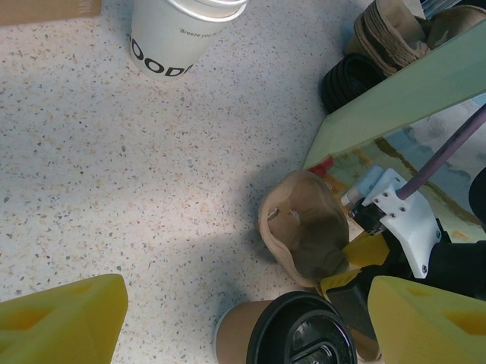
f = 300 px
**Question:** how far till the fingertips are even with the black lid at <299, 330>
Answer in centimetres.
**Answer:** 6.1 cm

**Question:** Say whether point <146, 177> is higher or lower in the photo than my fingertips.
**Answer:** higher

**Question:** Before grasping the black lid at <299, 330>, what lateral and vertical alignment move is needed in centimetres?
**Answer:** right 3.5 cm; down 10.2 cm

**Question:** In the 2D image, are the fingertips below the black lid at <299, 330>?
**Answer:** no

